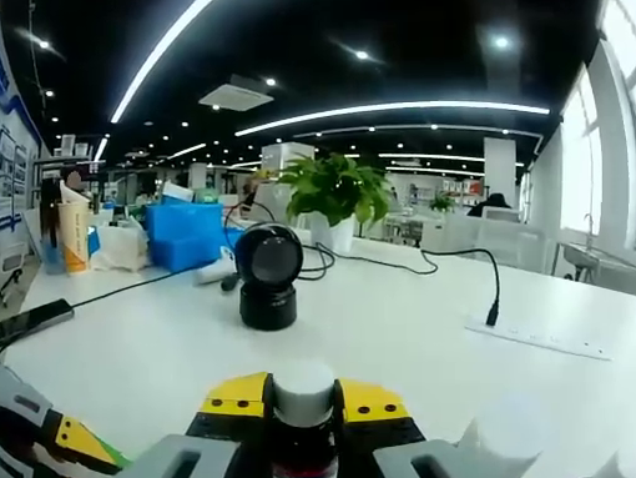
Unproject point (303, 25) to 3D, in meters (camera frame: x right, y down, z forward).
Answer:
(-0.138, -2.336, 2.177)

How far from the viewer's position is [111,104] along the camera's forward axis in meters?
3.260

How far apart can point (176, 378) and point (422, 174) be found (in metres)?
5.427

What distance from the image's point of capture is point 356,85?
3442 mm

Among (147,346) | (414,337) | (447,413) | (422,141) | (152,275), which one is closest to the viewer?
(447,413)

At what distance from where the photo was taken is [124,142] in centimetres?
497.9

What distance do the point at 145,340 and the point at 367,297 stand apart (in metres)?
0.375

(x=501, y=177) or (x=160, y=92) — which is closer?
(x=160, y=92)

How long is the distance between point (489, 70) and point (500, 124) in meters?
1.854

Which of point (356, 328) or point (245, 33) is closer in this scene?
point (356, 328)

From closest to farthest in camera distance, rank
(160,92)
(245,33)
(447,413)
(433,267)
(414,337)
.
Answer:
(447,413), (414,337), (433,267), (245,33), (160,92)

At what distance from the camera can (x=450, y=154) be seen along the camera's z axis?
187.11 inches

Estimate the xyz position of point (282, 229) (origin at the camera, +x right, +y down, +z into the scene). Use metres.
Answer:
(-0.045, -0.013, 0.334)

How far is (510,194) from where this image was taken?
4029 millimetres

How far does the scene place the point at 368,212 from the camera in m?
0.767

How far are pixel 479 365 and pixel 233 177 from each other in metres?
5.331

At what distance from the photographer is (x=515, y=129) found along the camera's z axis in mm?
3613

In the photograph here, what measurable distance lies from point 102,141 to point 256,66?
4.662 meters

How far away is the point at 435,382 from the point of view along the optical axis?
230 mm

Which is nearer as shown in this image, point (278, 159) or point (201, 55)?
point (201, 55)

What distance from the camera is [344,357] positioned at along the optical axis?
282mm

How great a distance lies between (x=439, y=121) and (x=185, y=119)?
5087mm

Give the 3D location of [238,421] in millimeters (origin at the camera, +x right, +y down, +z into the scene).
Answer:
(-24, 56, 64)
